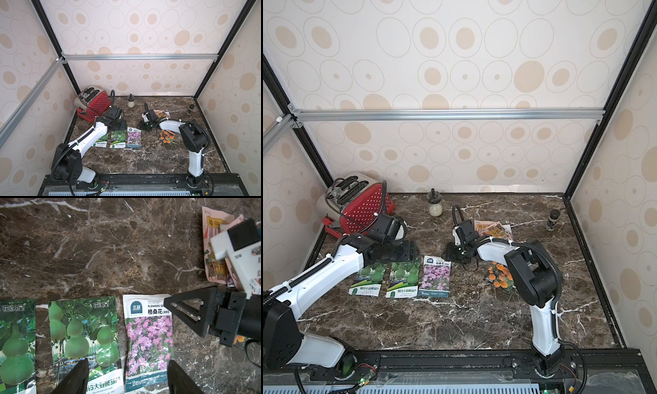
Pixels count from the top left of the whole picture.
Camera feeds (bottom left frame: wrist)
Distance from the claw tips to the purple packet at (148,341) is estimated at 150 millimetres.
